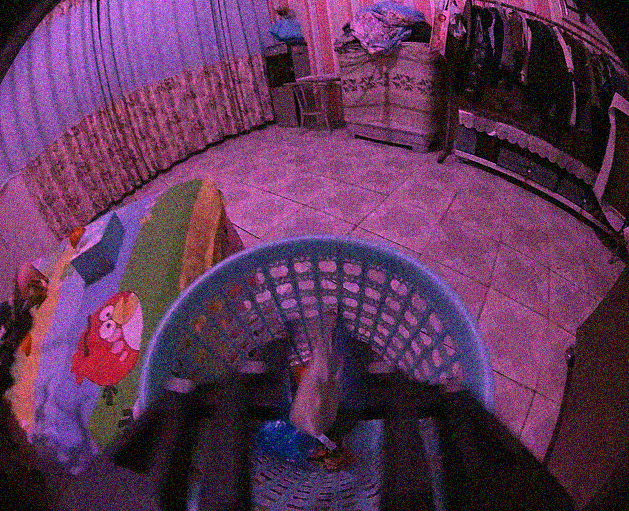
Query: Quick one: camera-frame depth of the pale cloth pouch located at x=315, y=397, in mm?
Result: 86
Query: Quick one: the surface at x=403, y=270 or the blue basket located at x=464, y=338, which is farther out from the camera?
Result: surface at x=403, y=270
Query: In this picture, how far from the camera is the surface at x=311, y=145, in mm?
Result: 1810
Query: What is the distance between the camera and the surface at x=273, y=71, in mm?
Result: 2034
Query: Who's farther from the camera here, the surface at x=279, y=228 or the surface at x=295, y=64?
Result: surface at x=295, y=64
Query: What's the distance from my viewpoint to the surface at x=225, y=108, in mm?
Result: 2107
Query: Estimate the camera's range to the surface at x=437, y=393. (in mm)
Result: 67
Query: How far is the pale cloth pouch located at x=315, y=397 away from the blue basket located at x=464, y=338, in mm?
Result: 113
